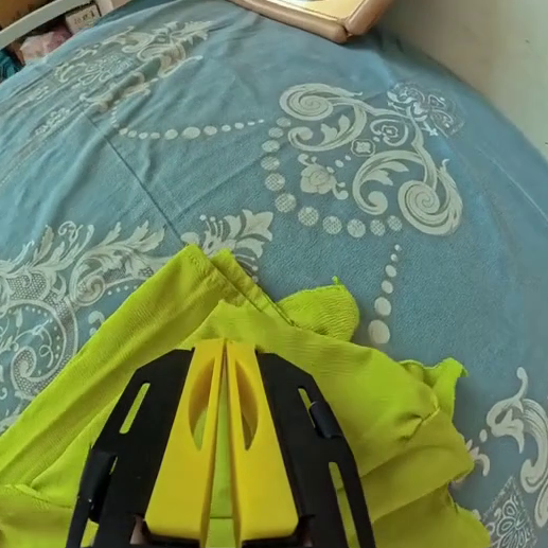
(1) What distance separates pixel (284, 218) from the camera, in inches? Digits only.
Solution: 15.3
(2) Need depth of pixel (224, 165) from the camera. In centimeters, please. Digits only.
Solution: 42.2
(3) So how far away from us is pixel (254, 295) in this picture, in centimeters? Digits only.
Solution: 32.3
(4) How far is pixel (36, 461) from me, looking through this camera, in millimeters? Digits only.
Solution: 215
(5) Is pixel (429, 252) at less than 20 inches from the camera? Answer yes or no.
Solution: yes
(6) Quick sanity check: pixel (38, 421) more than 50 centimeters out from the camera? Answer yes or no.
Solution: no
